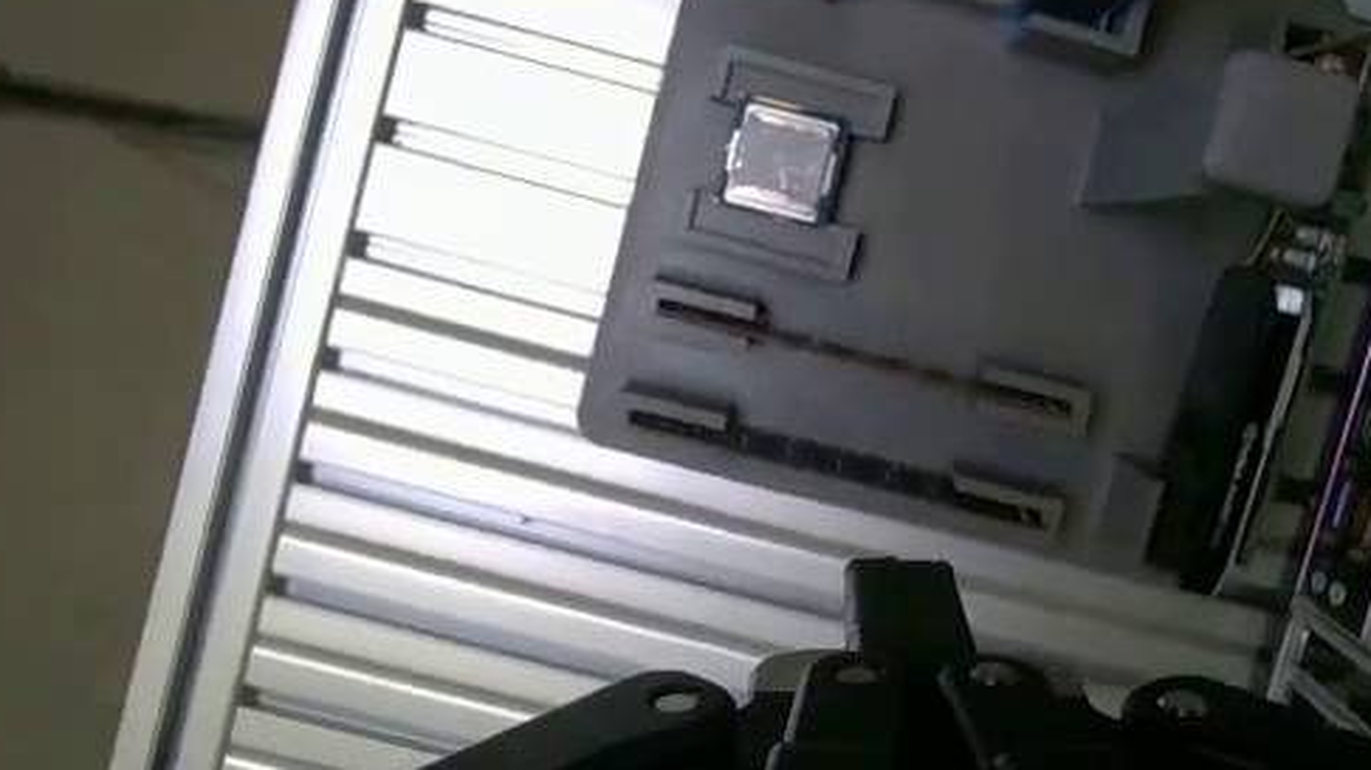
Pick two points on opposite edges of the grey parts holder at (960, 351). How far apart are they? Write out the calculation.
Real size ~ 16.5 cm
Edge pixels: (877, 511), (1008, 27)
Size in the image = sqrt((1008 - 877)**2 + (511 - 27)**2) = 501 px
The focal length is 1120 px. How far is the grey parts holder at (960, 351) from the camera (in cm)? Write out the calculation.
Distance = focal length * real size / size in the image = 1120 * 16.5 / 501 = 36.9 cm
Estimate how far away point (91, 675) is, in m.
1.144
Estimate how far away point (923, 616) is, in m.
0.144
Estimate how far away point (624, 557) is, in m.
0.379
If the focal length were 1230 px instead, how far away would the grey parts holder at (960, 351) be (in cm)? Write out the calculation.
Distance = focal length * real size / size in the image = 1230 * 16.5 / 501 = 40.5 cm
